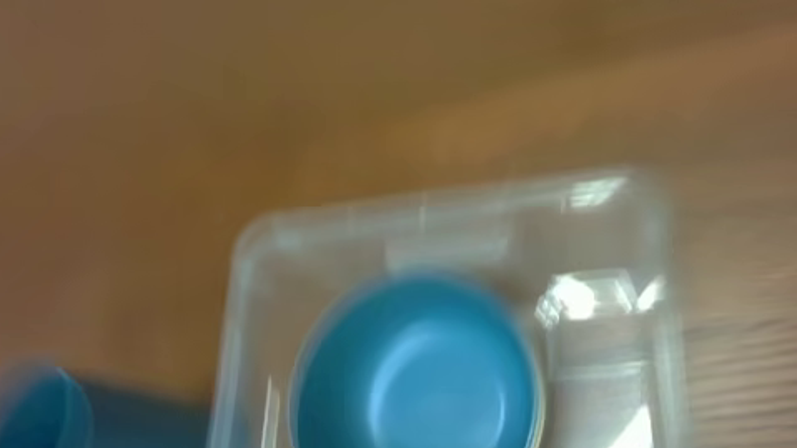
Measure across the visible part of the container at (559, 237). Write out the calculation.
Physical size ≈ 27.6 cm
Edges: (217, 398), (681, 379)
Apparent size = √((681 - 217)² + (398 - 379)²) = 464 px
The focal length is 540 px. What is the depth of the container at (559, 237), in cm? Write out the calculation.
Depth = focal length × physical size / apparent size = 540 × 27.6 / 464 = 32.1 cm
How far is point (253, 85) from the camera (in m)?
0.556
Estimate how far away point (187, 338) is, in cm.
53.8
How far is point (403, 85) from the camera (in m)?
0.539
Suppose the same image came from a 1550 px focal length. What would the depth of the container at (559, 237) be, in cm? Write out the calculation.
Depth = focal length × physical size / apparent size = 1550 × 27.6 / 464 = 92.2 cm
